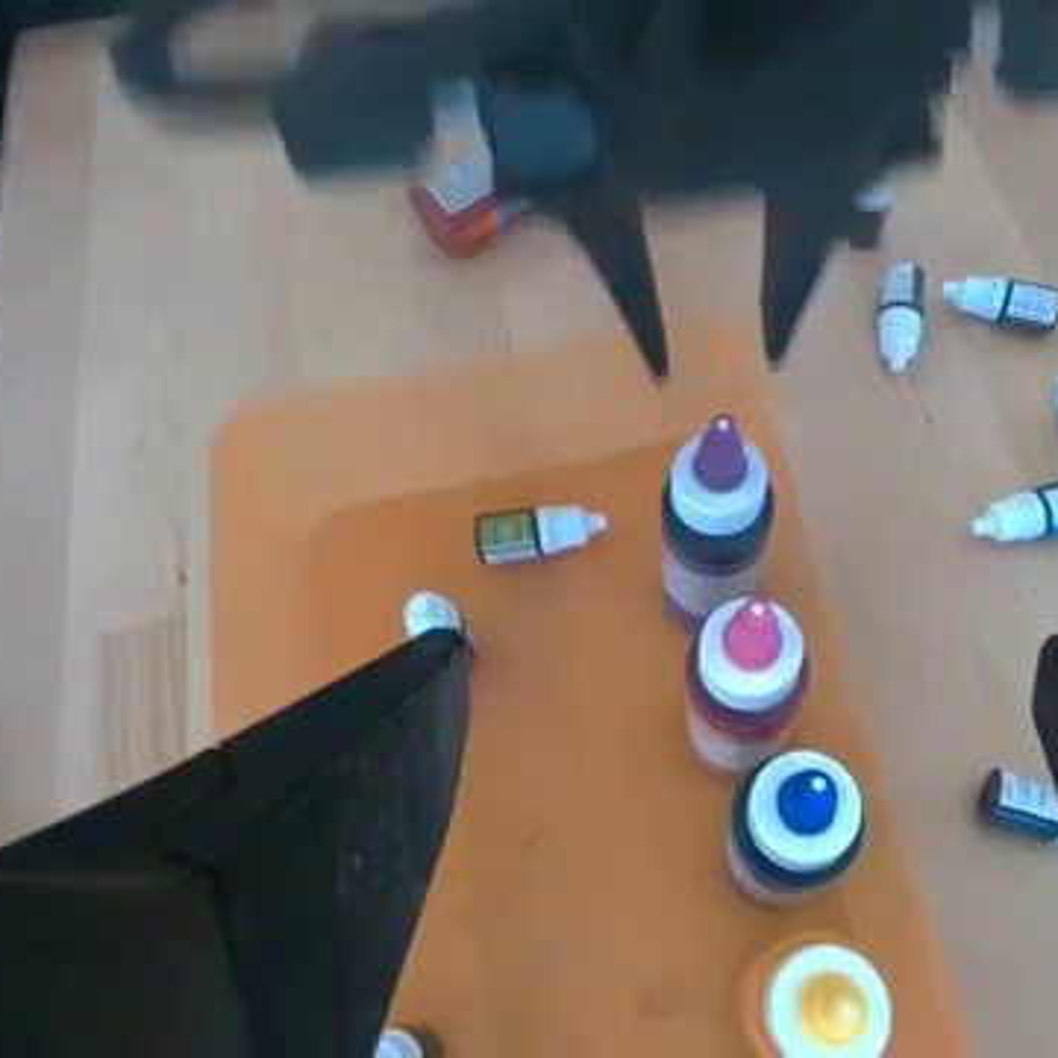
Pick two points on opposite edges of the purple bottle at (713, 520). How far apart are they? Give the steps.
Real size ≈ 3.1 cm
Edge pixels: (665, 520), (771, 520)
Size in pixels = 771 - 665 = 106 px
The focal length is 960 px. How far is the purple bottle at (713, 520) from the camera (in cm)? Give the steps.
Depth = focal length * real size / size in pixels = 960 * 3.1 / 106 = 28.1 cm
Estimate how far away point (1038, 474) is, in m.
0.378
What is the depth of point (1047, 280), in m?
0.421
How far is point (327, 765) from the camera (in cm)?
7.2
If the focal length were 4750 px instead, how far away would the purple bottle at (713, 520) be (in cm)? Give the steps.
Depth = focal length * real size / size in pixels = 4750 * 3.1 / 106 = 138.9 cm
